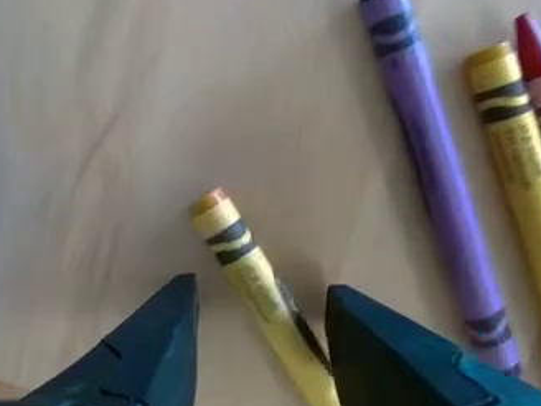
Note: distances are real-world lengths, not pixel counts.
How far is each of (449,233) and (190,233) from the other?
52 mm

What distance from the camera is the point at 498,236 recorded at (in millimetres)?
114

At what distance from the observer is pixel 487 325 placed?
0.365 feet

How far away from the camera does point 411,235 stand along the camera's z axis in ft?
0.37

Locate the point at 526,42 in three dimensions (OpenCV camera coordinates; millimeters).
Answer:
(49, -31, 108)

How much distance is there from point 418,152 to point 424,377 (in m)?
0.05

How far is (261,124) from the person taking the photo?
0.11 metres

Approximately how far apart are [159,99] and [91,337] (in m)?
0.05

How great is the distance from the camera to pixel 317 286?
11.3 centimetres

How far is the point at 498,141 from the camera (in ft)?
0.36

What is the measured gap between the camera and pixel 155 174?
109mm

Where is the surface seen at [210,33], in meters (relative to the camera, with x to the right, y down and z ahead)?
(-0.012, -0.034, 0.107)

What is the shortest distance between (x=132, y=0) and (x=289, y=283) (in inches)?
2.57

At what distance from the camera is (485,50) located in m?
0.11

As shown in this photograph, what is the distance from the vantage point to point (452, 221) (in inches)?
4.32

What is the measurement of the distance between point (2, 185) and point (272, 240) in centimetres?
5.7

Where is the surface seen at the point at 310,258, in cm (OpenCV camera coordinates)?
(0.8, 1.1, 11.2)
